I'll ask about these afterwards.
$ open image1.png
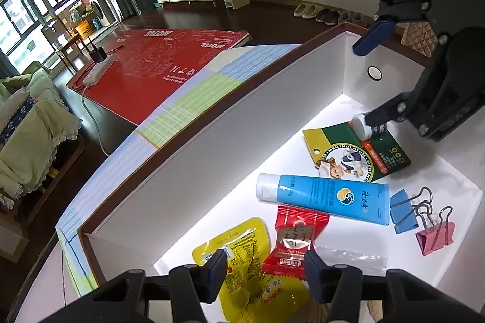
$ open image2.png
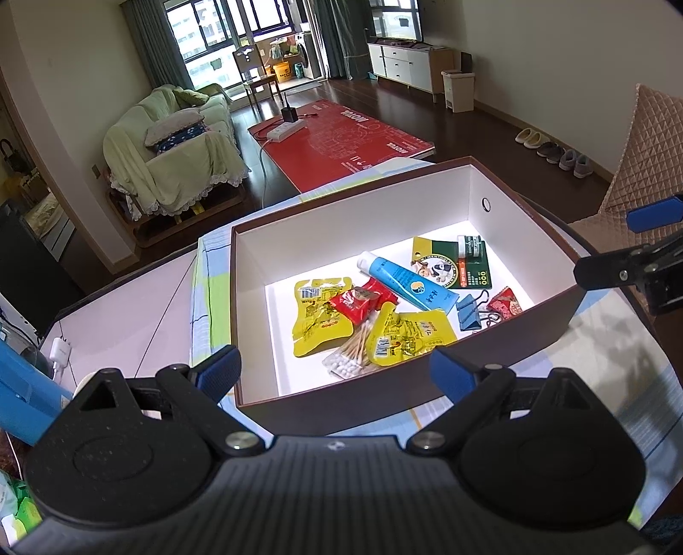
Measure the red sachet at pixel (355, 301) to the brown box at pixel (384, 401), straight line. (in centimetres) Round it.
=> 14 centimetres
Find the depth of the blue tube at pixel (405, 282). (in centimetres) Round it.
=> 40 centimetres
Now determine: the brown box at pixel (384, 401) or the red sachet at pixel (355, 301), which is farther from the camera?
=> The red sachet
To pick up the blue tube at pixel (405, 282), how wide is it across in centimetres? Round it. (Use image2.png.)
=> 4 centimetres
